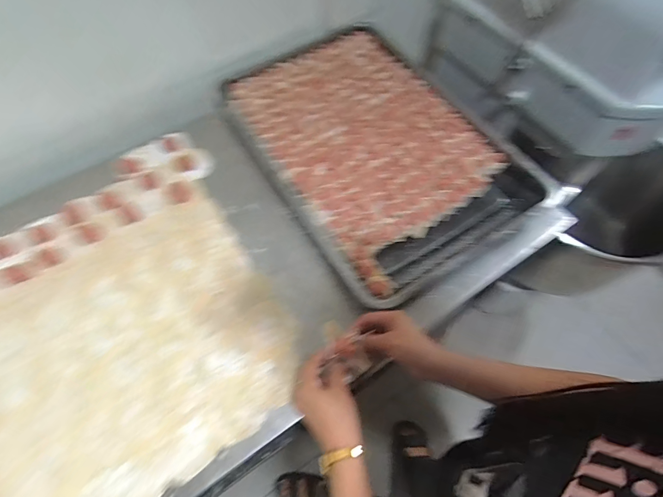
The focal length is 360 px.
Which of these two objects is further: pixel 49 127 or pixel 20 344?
pixel 49 127

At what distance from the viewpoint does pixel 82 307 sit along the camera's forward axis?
565 mm

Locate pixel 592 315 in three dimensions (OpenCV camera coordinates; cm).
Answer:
(99.2, 25.5, 137.7)

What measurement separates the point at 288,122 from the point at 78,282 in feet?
1.509

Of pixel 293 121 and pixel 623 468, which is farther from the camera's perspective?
pixel 293 121

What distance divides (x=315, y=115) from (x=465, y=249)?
0.381 meters

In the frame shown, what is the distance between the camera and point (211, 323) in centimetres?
55.7

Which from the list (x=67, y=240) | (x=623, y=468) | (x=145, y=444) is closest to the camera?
(x=623, y=468)

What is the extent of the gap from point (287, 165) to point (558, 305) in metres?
1.260

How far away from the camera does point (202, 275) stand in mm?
588

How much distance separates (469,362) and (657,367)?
142.6cm

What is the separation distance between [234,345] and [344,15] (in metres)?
0.969

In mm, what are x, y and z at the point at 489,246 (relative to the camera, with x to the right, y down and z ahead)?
(256, -3, 589)

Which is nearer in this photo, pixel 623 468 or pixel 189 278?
pixel 623 468

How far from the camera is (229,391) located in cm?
51.0

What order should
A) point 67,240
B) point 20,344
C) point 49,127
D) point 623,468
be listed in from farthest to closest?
point 49,127 > point 67,240 > point 20,344 > point 623,468

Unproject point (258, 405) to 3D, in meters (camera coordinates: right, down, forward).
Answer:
(-0.101, 0.218, 0.503)

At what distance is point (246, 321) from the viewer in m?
0.561

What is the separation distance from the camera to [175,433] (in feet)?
1.592

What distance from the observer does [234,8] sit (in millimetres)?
773

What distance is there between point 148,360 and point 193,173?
345 mm

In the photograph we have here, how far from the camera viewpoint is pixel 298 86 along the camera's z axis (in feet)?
2.481

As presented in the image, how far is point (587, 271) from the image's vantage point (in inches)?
38.24
